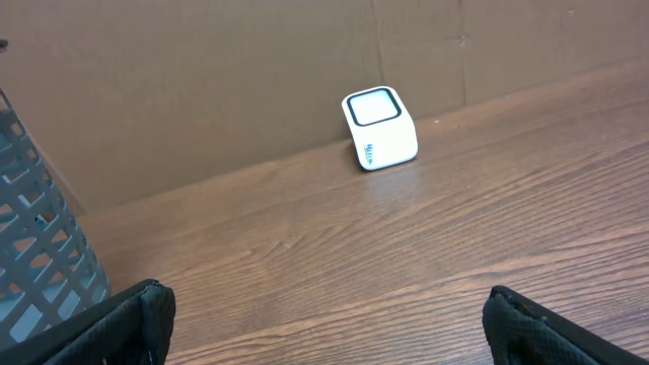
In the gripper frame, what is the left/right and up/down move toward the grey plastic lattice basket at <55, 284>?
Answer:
Left: 222mm and down: 121mm.
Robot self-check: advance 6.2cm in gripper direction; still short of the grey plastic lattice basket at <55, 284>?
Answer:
Yep.
